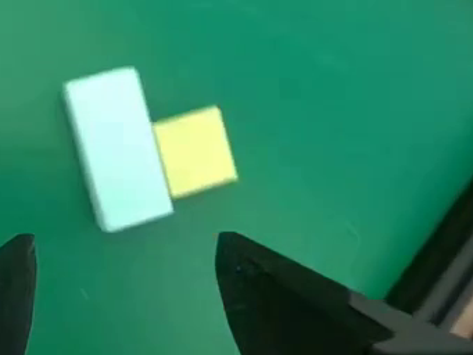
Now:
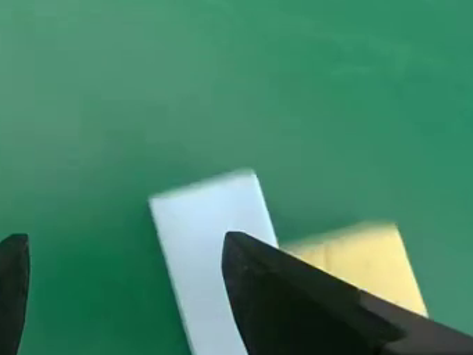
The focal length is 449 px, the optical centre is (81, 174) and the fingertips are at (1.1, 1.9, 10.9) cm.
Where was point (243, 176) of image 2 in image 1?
[128, 73]
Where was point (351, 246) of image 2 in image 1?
[193, 122]
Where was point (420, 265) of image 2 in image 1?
[233, 139]
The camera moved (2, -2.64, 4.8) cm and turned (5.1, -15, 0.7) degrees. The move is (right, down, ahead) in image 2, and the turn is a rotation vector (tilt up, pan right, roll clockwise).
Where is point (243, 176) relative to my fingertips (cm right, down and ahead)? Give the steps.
Same point in image 1: (128, 73)
Lens distortion: small
With the camera's turn undone = (128, 73) rotated by (-5.1, 15, -0.7) degrees = (250, 108)
Parallax in y = 108 - 176 = -68 px
Pixels from centre = 108 - 174 = -66 px
Depth = (focal length * move down - pixels from centre * move ahead) / parallax = (449 * (-2.64) - (-66) * 4.8) / (-68) = (-1185.36 - (-316.8)) / (-68) = -868.56 / (-68) = 12.8 cm
Right of the camera = (x - centre x) * depth / focal length = (243 - 81) * 12.8 / 449 = 4.6 cm
Down from the camera = (y - centre y) * depth / focal length = (176 - 174) * 12.8 / 449 = 0.1 cm
From the fingertips = (right, down, depth) - fingertips = (4.6, 0.1, 12.8) - (1.1, 1.9, 10.9) = (3.5, -1.8, 1.9) cm
If I closed now, would that point be between the fingertips? no
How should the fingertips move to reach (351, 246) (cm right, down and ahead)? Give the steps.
Same point in image 1: (193, 122)
Lens distortion: small
With the camera's turn undone = (193, 122) rotated by (-5.1, 15, -0.7) degrees = (328, 157)
Parallax in y = 157 - 246 = -89 px
Pixels from centre = 157 - 174 = -17 px
Depth = (focal length * move down - pixels from centre * move ahead) / parallax = (449 * (-2.64) - (-17) * 4.8) / (-89) = (-1185.36 - (-81.6)) / (-89) = -1103.76 / (-89) = 12.4 cm
Right of the camera = (x - centre x) * depth / focal length = (351 - 81) * 12.4 / 449 = 7.5 cm
Down from the camera = (y - centre y) * depth / focal length = (246 - 174) * 12.4 / 449 = 2.0 cm
From the fingertips = (right, down, depth) - fingertips = (7.5, 2.0, 12.4) - (1.1, 1.9, 10.9) = (6.4, 0.1, 1.5) cm
If I closed now, would that point be between the fingertips? no
